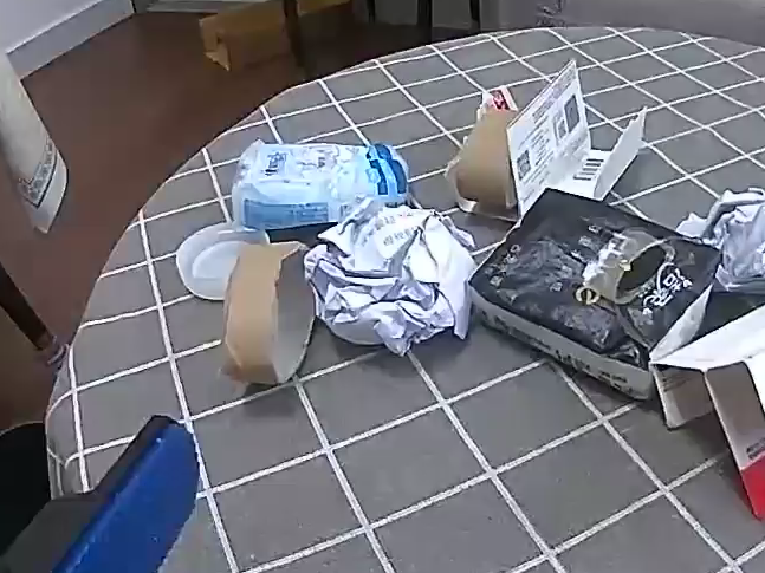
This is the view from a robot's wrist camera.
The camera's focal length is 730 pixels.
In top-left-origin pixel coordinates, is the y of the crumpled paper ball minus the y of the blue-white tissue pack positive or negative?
positive

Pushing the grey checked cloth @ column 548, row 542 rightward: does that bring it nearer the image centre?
no

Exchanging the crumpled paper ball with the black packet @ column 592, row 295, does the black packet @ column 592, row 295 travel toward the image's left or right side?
left

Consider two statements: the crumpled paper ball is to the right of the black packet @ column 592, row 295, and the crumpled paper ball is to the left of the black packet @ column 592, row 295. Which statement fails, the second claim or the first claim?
the first claim

